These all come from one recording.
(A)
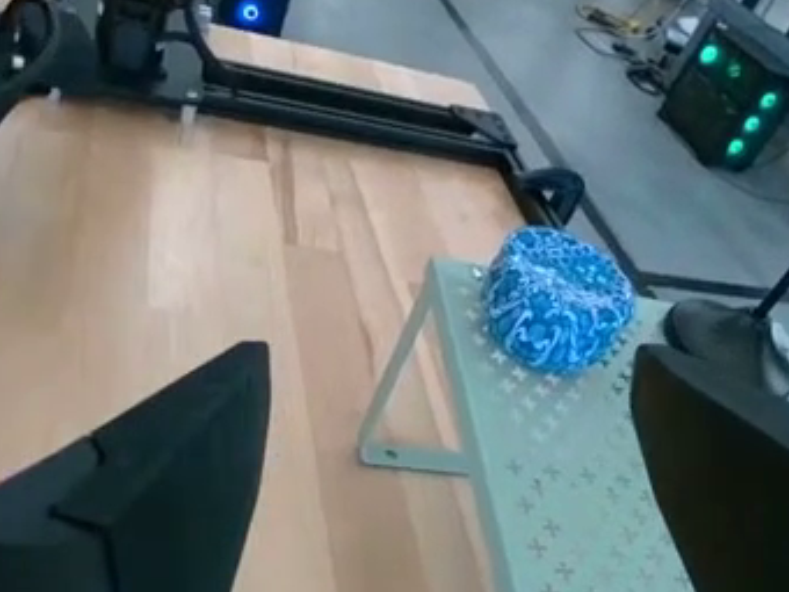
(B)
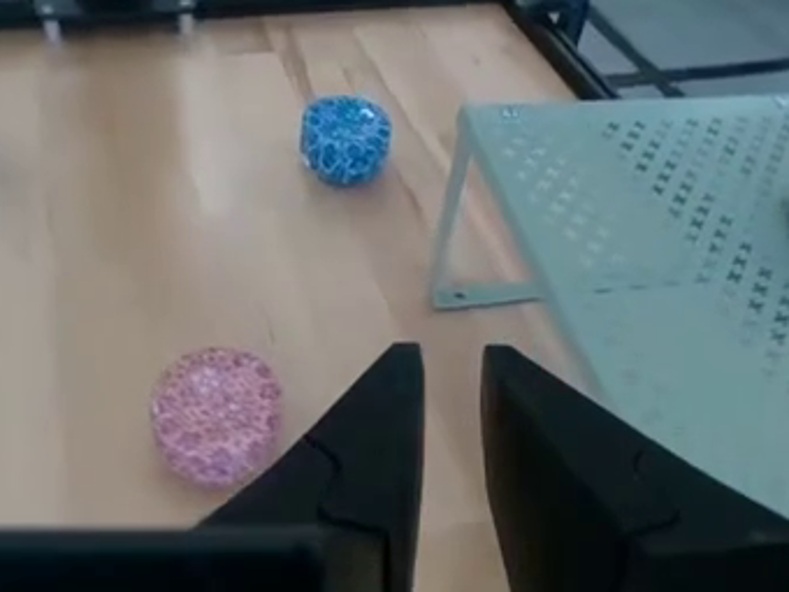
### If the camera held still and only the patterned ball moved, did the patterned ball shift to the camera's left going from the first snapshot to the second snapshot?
yes

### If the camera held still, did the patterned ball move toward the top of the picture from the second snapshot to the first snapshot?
no

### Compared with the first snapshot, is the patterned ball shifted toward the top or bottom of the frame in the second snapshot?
top

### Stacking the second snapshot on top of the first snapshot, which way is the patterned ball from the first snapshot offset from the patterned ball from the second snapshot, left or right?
right

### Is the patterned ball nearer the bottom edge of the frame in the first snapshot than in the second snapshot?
yes

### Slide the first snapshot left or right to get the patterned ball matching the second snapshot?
left

